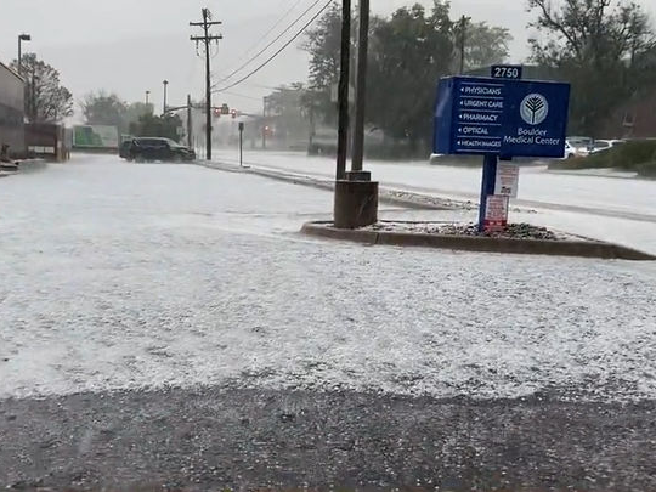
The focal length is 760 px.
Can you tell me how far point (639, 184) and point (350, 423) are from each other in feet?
104

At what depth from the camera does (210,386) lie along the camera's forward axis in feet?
15.8

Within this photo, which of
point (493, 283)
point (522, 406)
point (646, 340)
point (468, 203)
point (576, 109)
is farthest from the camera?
point (576, 109)

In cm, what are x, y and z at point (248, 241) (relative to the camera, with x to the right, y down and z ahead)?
(-115, -7, 1095)

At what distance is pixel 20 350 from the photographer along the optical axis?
5.36 m

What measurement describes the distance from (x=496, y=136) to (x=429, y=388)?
6.84 m

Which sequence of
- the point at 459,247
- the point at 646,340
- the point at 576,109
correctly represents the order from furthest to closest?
the point at 576,109 > the point at 459,247 > the point at 646,340

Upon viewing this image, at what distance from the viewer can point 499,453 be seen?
4.00 meters

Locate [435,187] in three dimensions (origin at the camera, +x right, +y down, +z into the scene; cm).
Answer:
(379, -206, 2696)

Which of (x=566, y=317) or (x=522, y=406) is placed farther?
(x=566, y=317)

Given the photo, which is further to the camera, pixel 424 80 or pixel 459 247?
pixel 424 80

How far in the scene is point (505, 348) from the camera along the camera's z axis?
19.0 feet

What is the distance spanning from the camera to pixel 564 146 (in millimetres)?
11303

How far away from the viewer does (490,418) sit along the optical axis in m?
4.48

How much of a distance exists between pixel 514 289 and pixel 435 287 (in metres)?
0.80

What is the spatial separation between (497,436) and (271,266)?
4.96 meters

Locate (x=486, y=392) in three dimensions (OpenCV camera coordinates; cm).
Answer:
(101, 94, 488)

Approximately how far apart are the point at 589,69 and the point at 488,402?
70.7 m

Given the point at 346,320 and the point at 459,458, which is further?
the point at 346,320

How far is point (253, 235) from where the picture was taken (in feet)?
38.3

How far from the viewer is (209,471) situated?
3.67m

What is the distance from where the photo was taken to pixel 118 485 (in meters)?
3.49

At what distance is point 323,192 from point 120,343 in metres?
16.9
